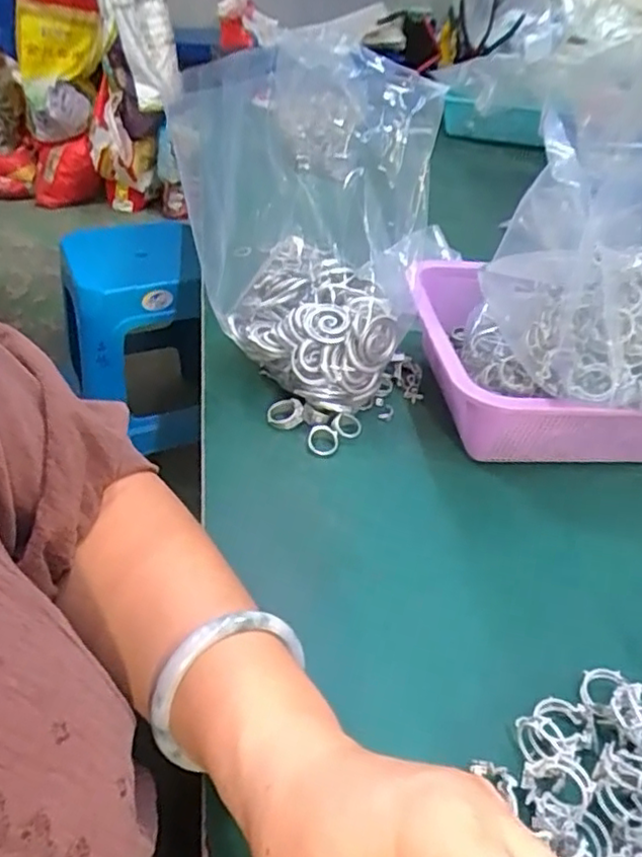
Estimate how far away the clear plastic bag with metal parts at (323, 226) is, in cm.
50.8
